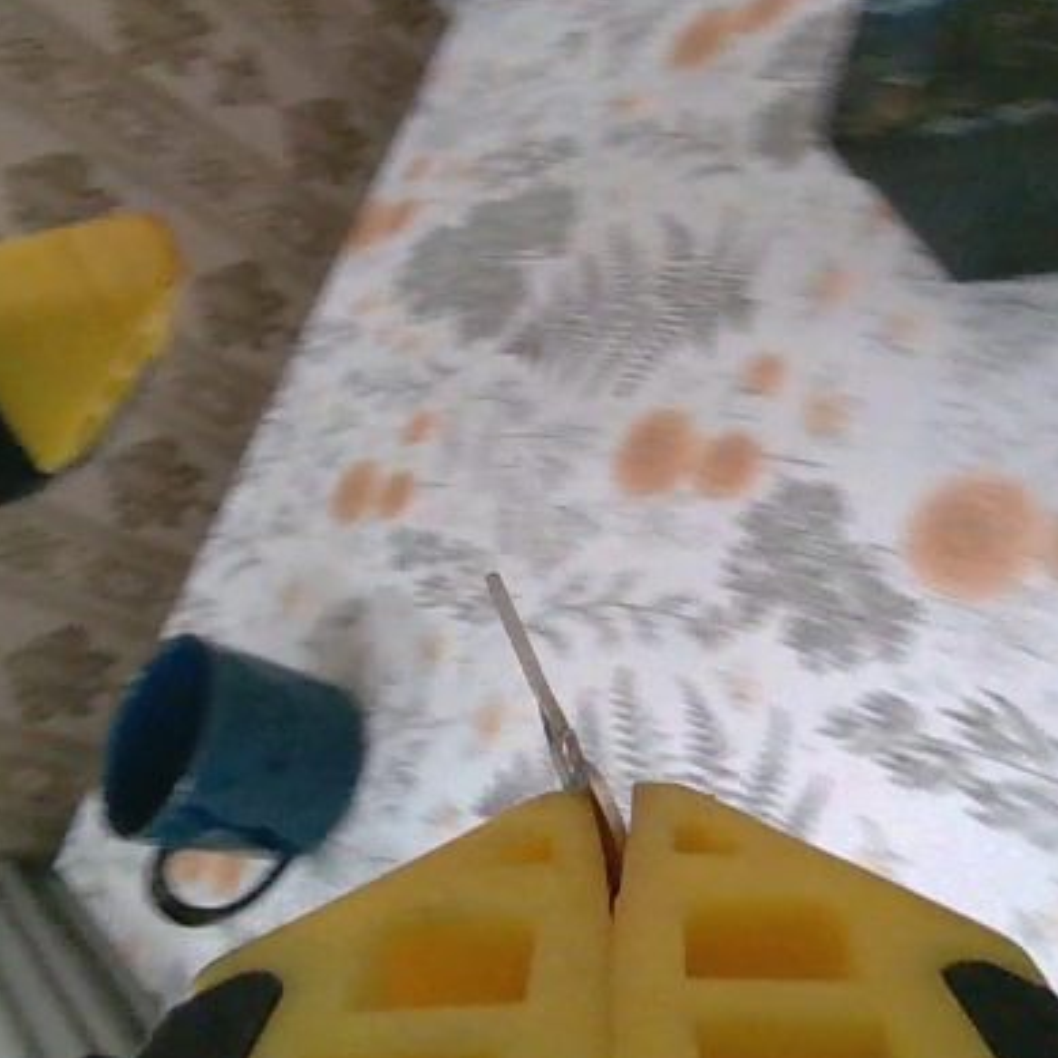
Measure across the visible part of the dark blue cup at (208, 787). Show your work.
Real size ≈ 10.9 cm
Opposite edges: (108, 751), (331, 831)
Apparent size = sqrt((331 - 108)^2 + (831 - 751)^2) = 237 px
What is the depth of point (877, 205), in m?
0.422
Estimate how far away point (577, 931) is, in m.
0.068
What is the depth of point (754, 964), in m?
0.073
